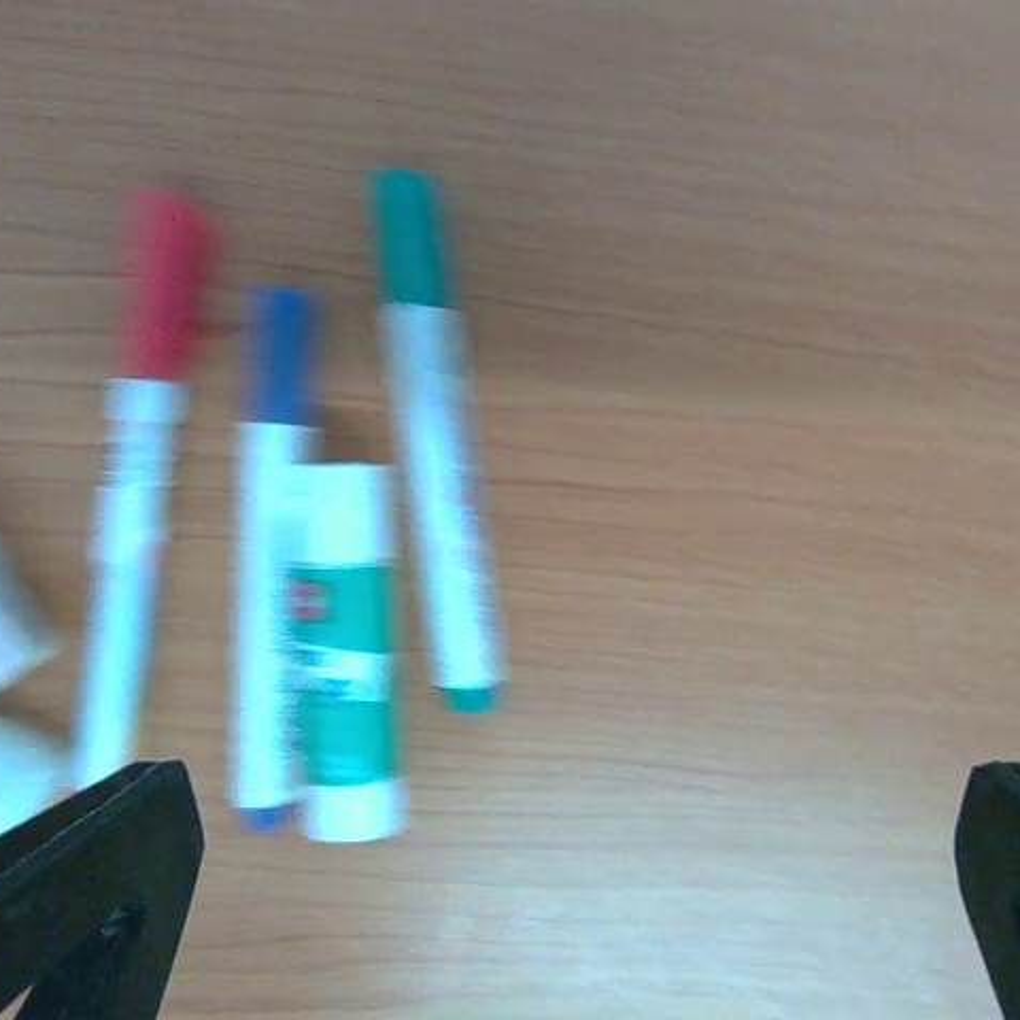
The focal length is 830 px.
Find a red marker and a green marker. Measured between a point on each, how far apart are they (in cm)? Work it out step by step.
Red marker: pixel (141, 489), depth ≈ 18.7 cm
Green marker: pixel (434, 455), depth ≈ 18.9 cm
Difference in the image plane ≈ 6.7 cm
Depth difference = 18.9 − 18.7 = 0.2 cm
Distance = √(difference in the image plane² + depth difference²) = √(6.7² + 0.2²) = 6.7 cm
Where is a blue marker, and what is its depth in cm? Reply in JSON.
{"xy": [273, 513], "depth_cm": 18.7}
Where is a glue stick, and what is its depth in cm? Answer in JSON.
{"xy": [349, 661], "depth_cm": 18.2}
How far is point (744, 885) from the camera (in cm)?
20.5
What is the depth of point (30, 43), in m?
0.191
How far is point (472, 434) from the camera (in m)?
0.198
